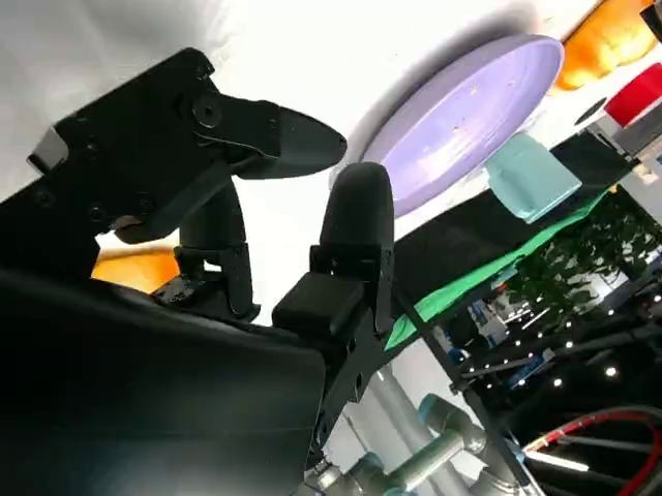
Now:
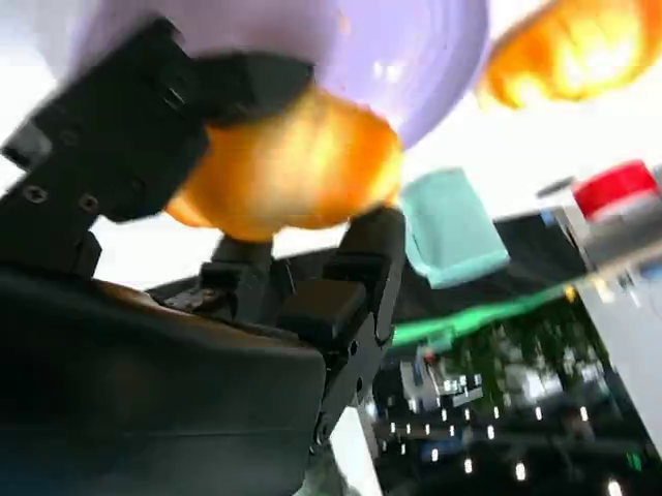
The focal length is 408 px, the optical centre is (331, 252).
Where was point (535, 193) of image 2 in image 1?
[574, 123]
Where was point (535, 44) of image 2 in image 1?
[582, 50]
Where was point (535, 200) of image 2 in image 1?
[574, 127]
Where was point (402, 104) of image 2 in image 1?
[499, 113]
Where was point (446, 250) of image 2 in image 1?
[535, 195]
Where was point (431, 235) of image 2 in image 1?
[520, 187]
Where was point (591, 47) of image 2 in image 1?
[621, 41]
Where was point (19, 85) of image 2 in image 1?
[308, 188]
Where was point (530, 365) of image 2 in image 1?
[591, 270]
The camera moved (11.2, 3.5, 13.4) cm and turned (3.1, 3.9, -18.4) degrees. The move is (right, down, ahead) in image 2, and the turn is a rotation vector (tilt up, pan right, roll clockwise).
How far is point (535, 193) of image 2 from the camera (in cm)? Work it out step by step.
Same point in image 1: (574, 123)
Lens distortion: small
With the camera's turn undone = (574, 123) rotated by (-3.1, -3.9, 18.4) degrees = (559, 225)
Disparity in y = 225 - 193 = 32 px
Pixels from centre = 225 - 252 = -27 px
Depth = (focal length × move down - pixels from centre × move ahead) / disparity = (408 × 3.5 - (-27) × 13.4) / 32 = (1428 - (-361.8)) / 32 = 1789.8 / 32 = 55.9 cm
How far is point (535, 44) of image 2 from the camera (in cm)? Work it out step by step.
Same point in image 1: (582, 50)
Lens distortion: small
With the camera's turn undone = (582, 50) rotated by (-3.1, -3.9, 18.4) degrees = (585, 163)
Disparity in y = 163 - 44 = 119 px
Pixels from centre = 163 - 252 = -89 px
Depth = (focal length × move down - pixels from centre × move ahead) / disparity = (408 × 3.5 - (-89) × 13.4) / 119 = (1428 - (-1192.6)) / 119 = 2620.6 / 119 = 22.0 cm
